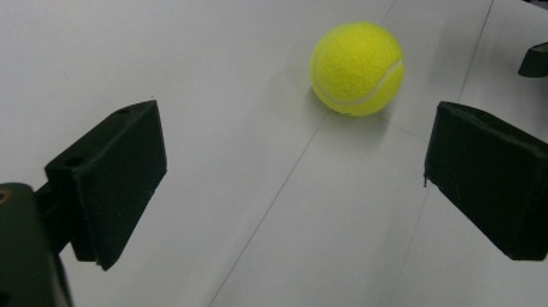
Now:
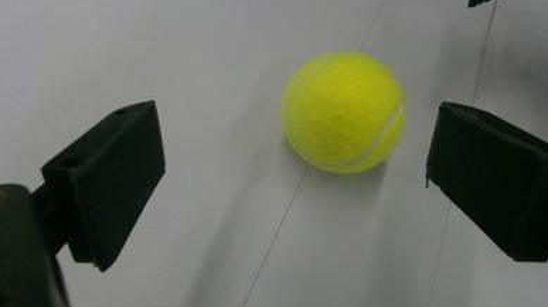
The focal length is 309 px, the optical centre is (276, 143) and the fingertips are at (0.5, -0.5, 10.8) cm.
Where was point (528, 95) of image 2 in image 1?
[512, 83]
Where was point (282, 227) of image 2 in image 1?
[296, 168]
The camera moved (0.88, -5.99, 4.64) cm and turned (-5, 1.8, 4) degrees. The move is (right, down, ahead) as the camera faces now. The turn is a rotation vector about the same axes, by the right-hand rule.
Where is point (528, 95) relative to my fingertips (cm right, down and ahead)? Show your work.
Match in image 1: (512, 83)
Lens distortion: small
With the camera's turn undone = (512, 83) rotated by (5, -1.8, -4) degrees = (497, 40)
Disparity in y = 40 − 95 = -55 px
Pixels from centre = 40 − 143 = -103 px
Depth = (focal length × move down − pixels from centre × move ahead) / disparity = (309 × (-5.99) − (-103) × 4.64) / (-55) = (-1850.91 − (-477.92)) / (-55) = -1372.99 / (-55) = 25.0 cm
Right of the camera ≈ 20.7 cm
Down from the camera ≈ -3.9 cm
Offset = (right, down, depth) − fingertips = (20.7, -3.9, 25.0) − (0.5, -0.5, 10.8) = (20.2, -3.4, 14.2) cm
Between the fingers? no
